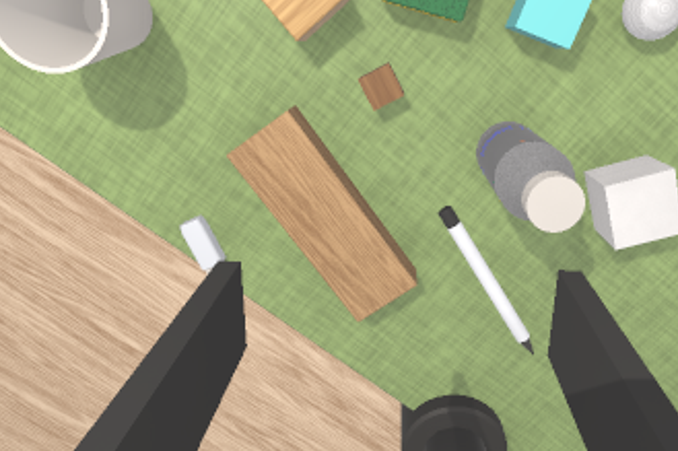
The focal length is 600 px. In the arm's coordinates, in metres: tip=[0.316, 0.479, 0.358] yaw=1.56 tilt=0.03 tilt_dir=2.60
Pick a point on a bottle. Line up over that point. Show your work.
Bottle: pixel (530, 176)
Going straight down, the gripper lands at: (396, 127)
Offset right in the picture ~ 0.072 m
Offset up in the picture ~ -0.006 m
Picture right, in the arm's axes = (cos(yaw), sin(yaw)) = (cos(1.56), sin(1.56)) = (0.011, 1.000)
Picture up, in the arm's axes = (-sin(yaw), cos(yaw)) = (-1.000, 0.011)
Move = offset right * picture right + offset up * picture up = 0.072 * (0.011, 1.000) + (-0.006) * (-1.000, 0.011) = (0.007, 0.072) m
New position = tip + move = (0.316, 0.479) + (0.007, 0.072) = (0.323, 0.551) m
Distance to move = sqrt(0.007**2 + 0.072**2) = 0.072 m
Lined up before moving (within 0.02 m)? 0.072 >= 0.02, so no
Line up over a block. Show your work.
Block: pixel (382, 85)
Going straight down, the gripper lands at: (396, 127)
Offset right in the picture ~ -0.010 m
Offset up in the picture ~ 0.032 m
Picture right, in the arm's axes = (cos(yaw), sin(yaw)) = (cos(1.56), sin(1.56)) = (0.011, 1.000)
Picture up, in the arm's axes = (-sin(yaw), cos(yaw)) = (-1.000, 0.011)
Move = offset right * picture right + offset up * picture up = -0.010 * (0.011, 1.000) + 0.032 * (-1.000, 0.011) = (-0.032, -0.010) m
New position = tip + move = (0.316, 0.479) + (-0.032, -0.010) = (0.284, 0.469) m
Distance to move = sqrt((-0.032)**2 + (-0.010)**2) = 0.034 m
Lined up before moving (within 0.02 m)? 0.034 >= 0.02, so no
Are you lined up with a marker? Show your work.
Marker: pixel (485, 276)
Going straight down, the gripper lands at: (396, 127)
Offset right in the picture ~ 0.071 m
Offset up in the picture ~ -0.112 m
Picture right, in the arm's axes = (cos(yaw), sin(yaw)) = (cos(1.56), sin(1.56)) = (0.011, 1.000)
Picture up, in the arm's axes = (-sin(yaw), cos(yaw)) = (-1.000, 0.011)
Move = offset right * picture right + offset up * picture up = 0.071 * (0.011, 1.000) + (-0.112) * (-1.000, 0.011) = (0.113, 0.070) m
New position = tip + move = (0.316, 0.479) + (0.113, 0.070) = (0.429, 0.549) m
Distance to move = sqrt(0.113**2 + 0.070**2) = 0.133 m
Lined up (within 0.02 m)? 0.133 >= 0.02, so no
